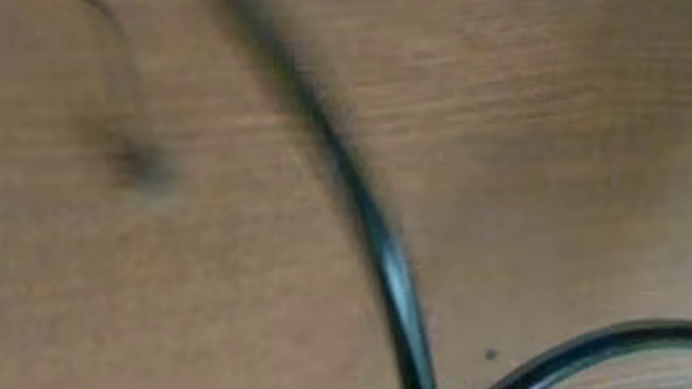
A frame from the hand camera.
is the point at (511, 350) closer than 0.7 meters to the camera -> yes
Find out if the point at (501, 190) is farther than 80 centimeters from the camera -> no
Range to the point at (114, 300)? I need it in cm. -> 39.9 centimeters
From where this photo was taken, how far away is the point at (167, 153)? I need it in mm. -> 406 millimeters
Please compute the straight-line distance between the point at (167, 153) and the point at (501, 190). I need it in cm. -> 16.3 centimeters
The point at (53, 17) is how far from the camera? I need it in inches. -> 15.9 inches
